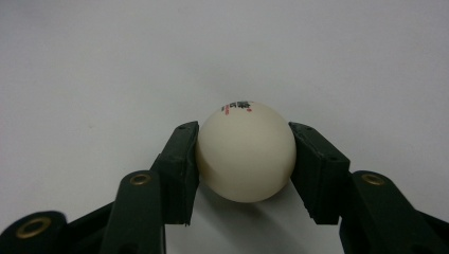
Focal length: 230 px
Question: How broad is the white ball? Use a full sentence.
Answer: To fit around the white ball, the fingers should spread 1.3in.

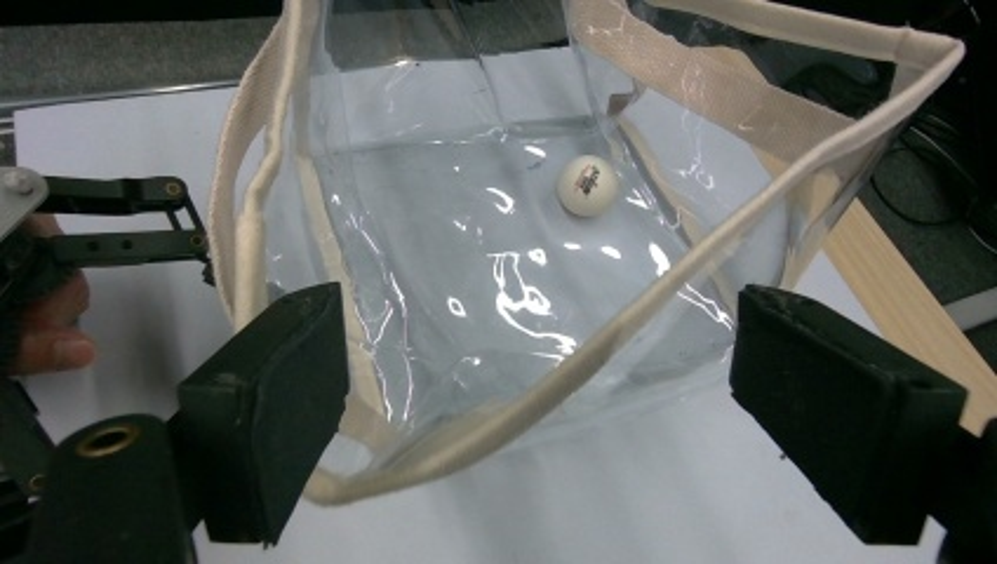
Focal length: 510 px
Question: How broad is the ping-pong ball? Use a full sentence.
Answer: To fit around the ping-pong ball, the fingers should spread 1.6in.

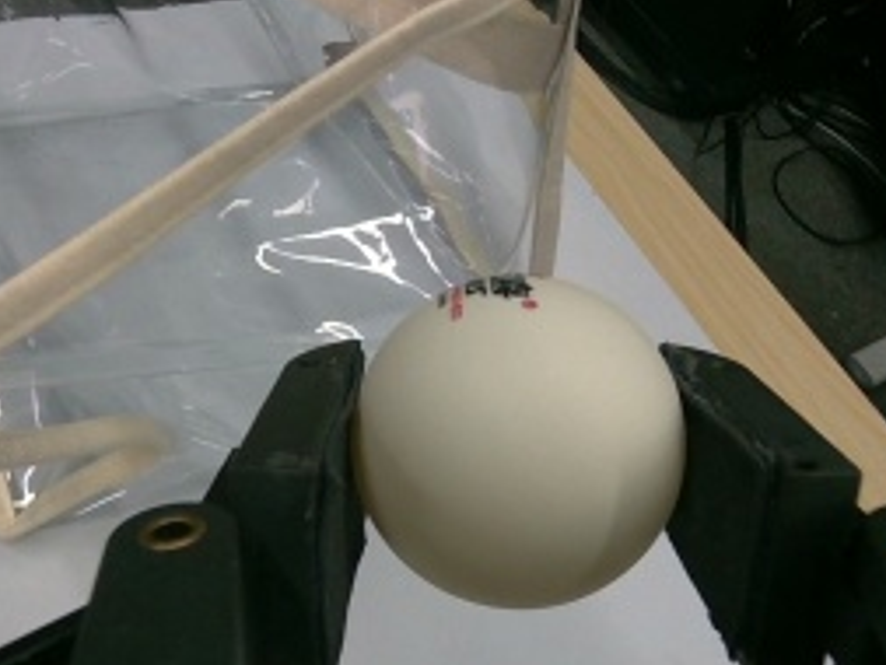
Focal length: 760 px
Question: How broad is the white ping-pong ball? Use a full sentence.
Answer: To fit around the white ping-pong ball, the fingers should spread 1.5in.

